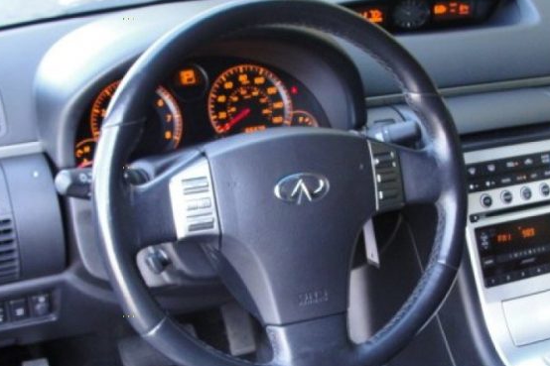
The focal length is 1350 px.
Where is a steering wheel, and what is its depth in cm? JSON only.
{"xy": [277, 211], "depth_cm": 137.4}
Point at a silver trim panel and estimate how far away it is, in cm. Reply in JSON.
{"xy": [548, 339], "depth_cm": 169.6}
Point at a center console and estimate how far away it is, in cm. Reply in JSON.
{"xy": [536, 294], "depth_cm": 171.1}
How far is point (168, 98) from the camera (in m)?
1.544
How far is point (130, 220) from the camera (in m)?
1.342
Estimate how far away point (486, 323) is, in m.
1.675
